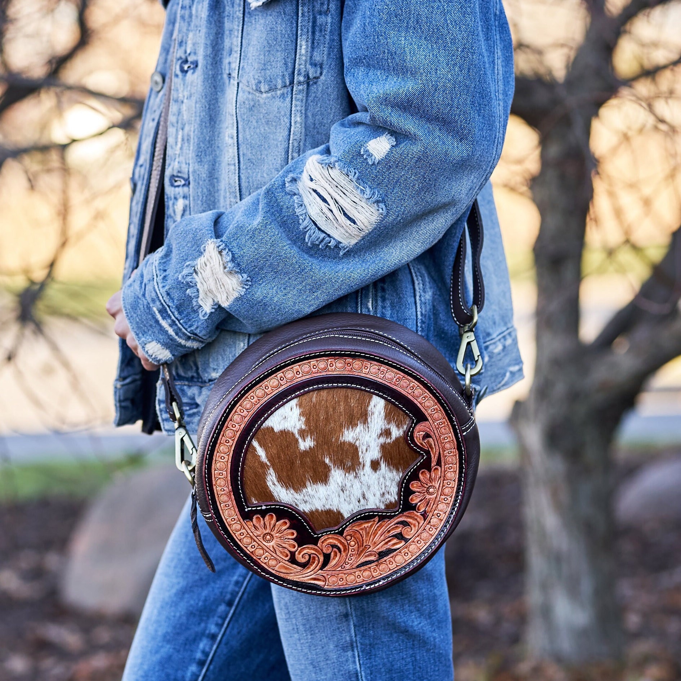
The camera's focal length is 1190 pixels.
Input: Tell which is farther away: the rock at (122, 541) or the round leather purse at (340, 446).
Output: the rock
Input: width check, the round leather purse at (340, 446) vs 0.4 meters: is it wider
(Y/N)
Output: N.
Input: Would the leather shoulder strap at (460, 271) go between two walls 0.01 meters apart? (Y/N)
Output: N.
